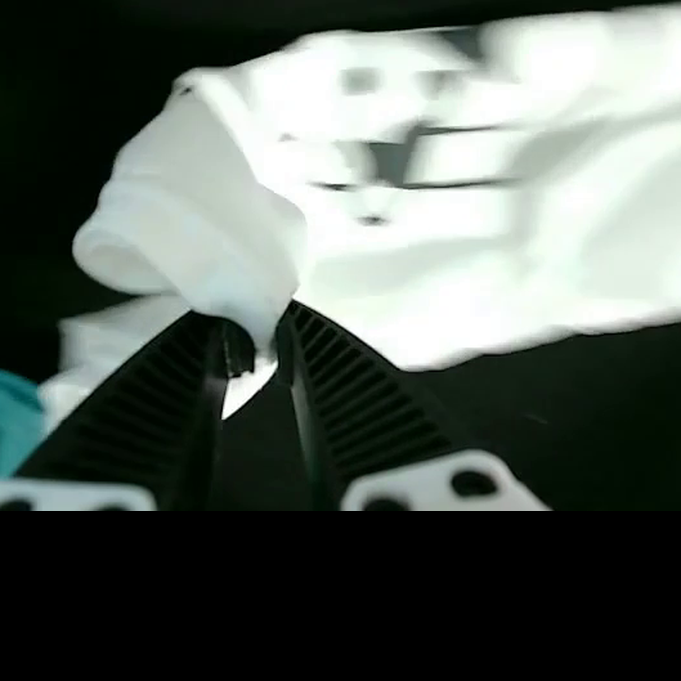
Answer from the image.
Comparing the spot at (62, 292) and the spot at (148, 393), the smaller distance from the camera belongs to the spot at (148, 393).
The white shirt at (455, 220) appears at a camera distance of 193 millimeters.
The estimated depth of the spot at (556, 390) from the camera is 232 millimeters.
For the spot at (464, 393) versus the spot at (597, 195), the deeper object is the spot at (464, 393).
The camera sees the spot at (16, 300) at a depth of 217 millimeters.
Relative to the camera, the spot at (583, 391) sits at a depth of 232 millimeters.
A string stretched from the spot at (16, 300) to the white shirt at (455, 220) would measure 164 millimeters.
